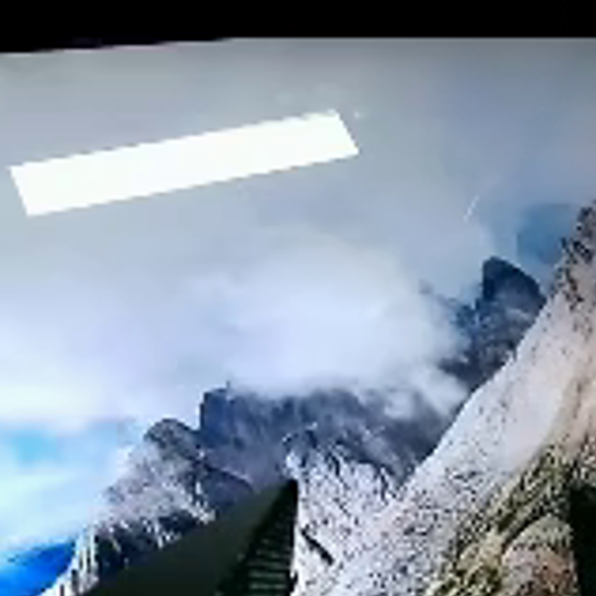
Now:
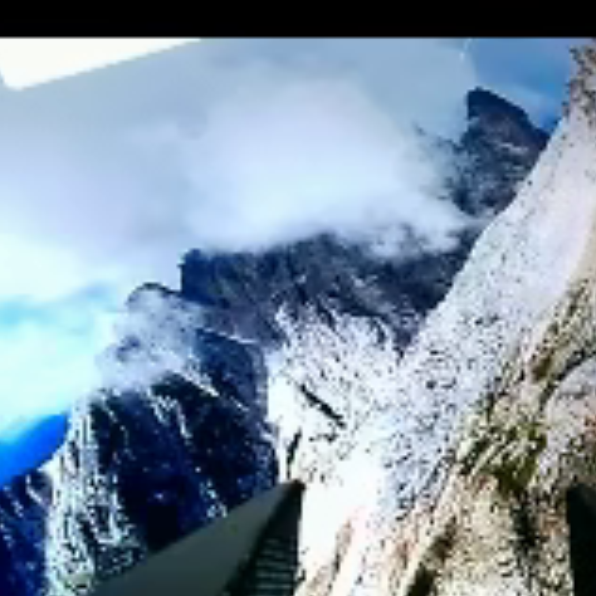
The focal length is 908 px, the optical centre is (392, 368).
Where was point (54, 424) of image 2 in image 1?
[59, 553]
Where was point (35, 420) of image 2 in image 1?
[41, 549]
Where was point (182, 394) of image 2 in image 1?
[187, 529]
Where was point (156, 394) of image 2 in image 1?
[162, 528]
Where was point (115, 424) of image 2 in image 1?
[119, 556]
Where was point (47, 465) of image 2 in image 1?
[46, 594]
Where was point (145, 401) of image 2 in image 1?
[150, 534]
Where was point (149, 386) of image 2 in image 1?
[156, 520]
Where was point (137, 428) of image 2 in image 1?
[141, 560]
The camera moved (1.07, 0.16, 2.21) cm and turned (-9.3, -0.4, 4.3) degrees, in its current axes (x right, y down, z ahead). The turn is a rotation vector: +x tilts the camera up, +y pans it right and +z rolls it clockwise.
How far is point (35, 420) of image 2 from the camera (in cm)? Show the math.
Same point in image 1: (41, 549)
Lens distortion: small
With the camera's turn undone = (41, 549) rotated by (9.3, 0.4, -4.3) degrees = (64, 424)
Disparity in x = 64 − 35 = 29 px
Pixels from centre = 64 − 392 = -328 px
Depth = (focal length × move right − pixels from centre × move ahead) ÷ disparity = (908 × 1.07 − (-328) × 2.21) ÷ 29 = (971.56 − (-724.88)) ÷ 29 = 1696.44 ÷ 29 = 58.5 cm
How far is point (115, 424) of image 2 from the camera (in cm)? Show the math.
Same point in image 1: (119, 556)
Lens distortion: small
With the camera's turn undone = (119, 556) rotated by (9.3, 0.4, -4.3) degrees = (141, 425)
Disparity in x = 141 − 115 = 26 px
Pixels from centre = 141 − 392 = -251 px
Depth = (focal length × move right − pixels from centre × move ahead) ÷ disparity = (908 × 1.07 − (-251) × 2.21) ÷ 26 = (971.56 − (-554.71)) ÷ 26 = 1526.27 ÷ 26 = 58.7 cm
